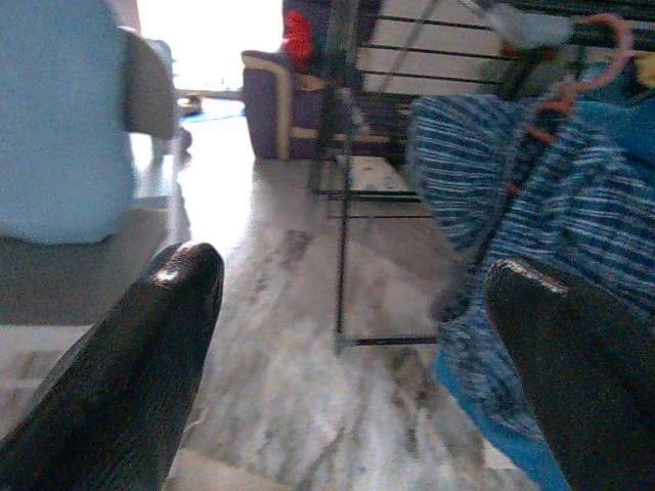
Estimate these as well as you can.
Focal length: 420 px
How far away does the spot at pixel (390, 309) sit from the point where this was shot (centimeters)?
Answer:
Approx. 122.4 cm.
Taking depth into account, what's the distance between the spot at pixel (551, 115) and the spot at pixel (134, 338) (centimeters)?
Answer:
Approx. 47.5 cm.
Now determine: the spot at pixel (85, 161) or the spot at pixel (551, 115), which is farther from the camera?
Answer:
The spot at pixel (85, 161).
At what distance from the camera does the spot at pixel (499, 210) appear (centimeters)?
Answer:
Approx. 49.1 cm.
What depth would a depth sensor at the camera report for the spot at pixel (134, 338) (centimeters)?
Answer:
Approx. 6.4 cm.
